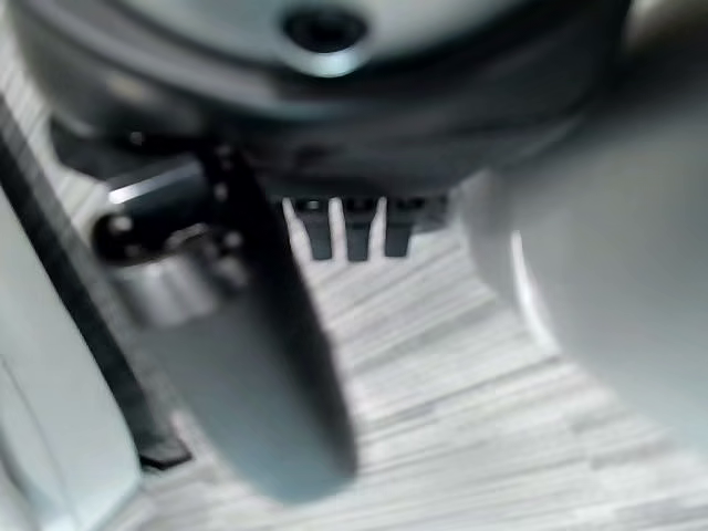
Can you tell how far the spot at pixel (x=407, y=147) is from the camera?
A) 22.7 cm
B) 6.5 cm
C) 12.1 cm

B

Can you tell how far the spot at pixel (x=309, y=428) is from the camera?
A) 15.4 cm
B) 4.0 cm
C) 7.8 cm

C

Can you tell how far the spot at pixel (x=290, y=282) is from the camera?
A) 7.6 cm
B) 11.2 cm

A

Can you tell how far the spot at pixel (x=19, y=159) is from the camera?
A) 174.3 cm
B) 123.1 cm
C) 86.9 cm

C

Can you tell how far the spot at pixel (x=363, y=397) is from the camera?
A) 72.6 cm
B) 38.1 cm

A

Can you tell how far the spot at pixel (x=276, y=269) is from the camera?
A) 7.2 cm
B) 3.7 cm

A

